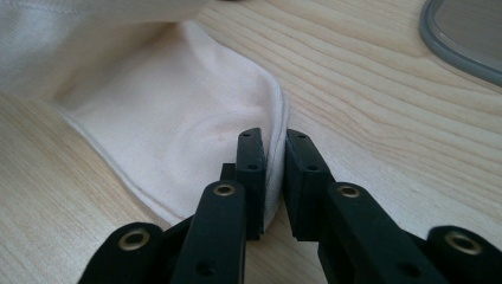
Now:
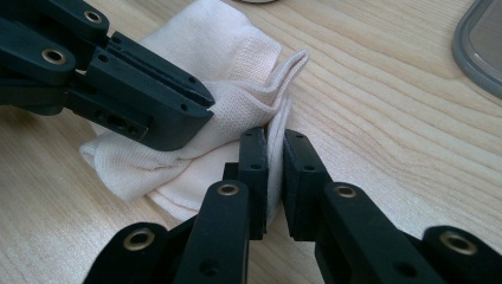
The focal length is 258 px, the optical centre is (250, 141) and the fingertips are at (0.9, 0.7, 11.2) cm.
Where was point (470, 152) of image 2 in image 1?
[439, 122]
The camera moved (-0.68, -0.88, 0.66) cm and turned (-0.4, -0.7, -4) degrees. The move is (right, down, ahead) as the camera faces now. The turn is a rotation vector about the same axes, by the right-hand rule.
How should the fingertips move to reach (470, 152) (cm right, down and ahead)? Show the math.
In image 1: (439, 122)
Lens distortion: small
Without the rotation = (439, 122) rotated by (0.4, 0.7, 4) degrees = (445, 133)
Disparity in x = 445 − 470 = -25 px
Pixels from centre = 445 − 250 = 195 px
Depth = (focal length × move right − pixels from centre × move ahead) / disparity = (258 × (-0.68) − 195 × 0.66) / (-25) = (-175.44 − 128.7) / (-25) = -304.14 / (-25) = 12.2 cm
Right of the camera = (x − centre x) × depth / focal length = (470 − 250) × 12.2 / 258 = 10.4 cm
Down from the camera = (y − centre y) × depth / focal length = (152 − 141) × 12.2 / 258 = 0.5 cm
Offset = (right, down, depth) − fingertips = (10.4, 0.5, 12.2) − (0.9, 0.7, 11.2) = (9.5, -0.2, 1.0) cm
Between the fingers? no
